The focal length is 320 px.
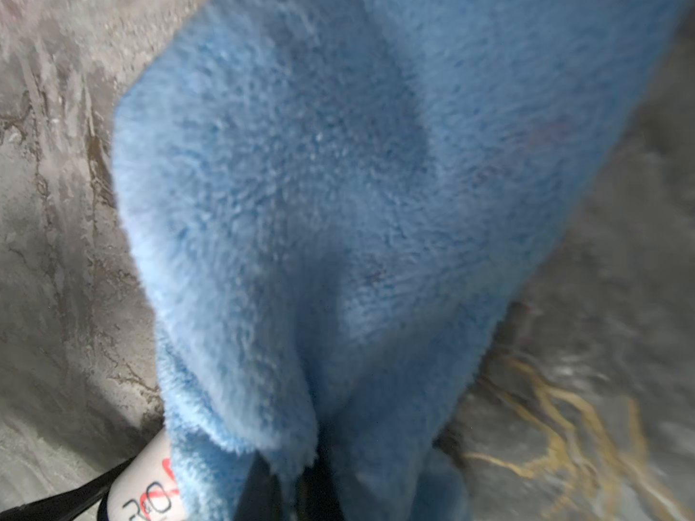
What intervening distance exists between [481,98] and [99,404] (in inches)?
8.91

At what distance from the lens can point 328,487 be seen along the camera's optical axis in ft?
0.236

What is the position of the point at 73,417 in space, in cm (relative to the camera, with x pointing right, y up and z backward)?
(-17.7, -9.5, -18.1)

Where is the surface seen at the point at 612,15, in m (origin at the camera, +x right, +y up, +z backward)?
(0.049, 0.044, -0.071)

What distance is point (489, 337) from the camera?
9.5 centimetres

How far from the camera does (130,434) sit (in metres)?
0.164

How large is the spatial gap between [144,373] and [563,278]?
6.70 inches

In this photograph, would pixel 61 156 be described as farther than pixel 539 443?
Yes

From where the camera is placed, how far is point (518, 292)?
0.092 m

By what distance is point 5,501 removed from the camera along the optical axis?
0.888ft

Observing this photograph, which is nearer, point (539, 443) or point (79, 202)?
point (539, 443)

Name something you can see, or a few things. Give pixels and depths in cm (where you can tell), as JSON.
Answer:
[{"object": "blue cloth", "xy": [317, 200]}, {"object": "toothpaste tube", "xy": [148, 503], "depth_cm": 12.8}]

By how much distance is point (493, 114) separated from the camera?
0.245 feet

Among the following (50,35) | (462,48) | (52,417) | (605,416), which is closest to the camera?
(462,48)

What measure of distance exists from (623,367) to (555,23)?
0.243 ft

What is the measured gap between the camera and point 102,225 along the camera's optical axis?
5.15 inches

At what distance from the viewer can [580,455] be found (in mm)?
98

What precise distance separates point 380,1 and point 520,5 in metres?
0.026
